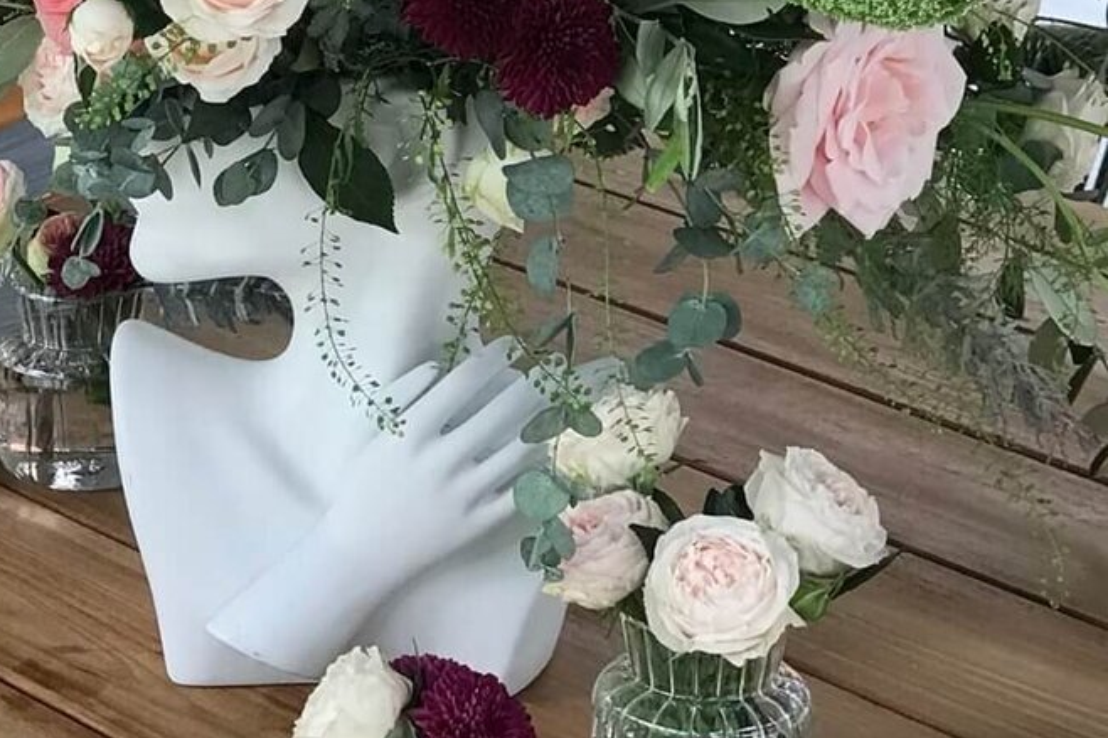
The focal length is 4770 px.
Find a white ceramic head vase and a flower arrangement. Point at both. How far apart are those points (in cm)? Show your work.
White ceramic head vase: pixel (317, 452), depth ≈ 178.2 cm
Flower arrangement: pixel (416, 727), depth ≈ 162.9 cm
Difference across the image ≈ 8.3 cm
Depth difference = 178.2 - 162.9 = 15.3 cm
Total distance = sqrt(difference across the image^2 + depth difference^2) = sqrt(8.3^2 + 15.3^2) = 17.4 cm
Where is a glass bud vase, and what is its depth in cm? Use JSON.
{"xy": [686, 718], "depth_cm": 164.5}
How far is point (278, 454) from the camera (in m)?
1.792
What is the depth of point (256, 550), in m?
1.788
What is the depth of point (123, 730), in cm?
177.0
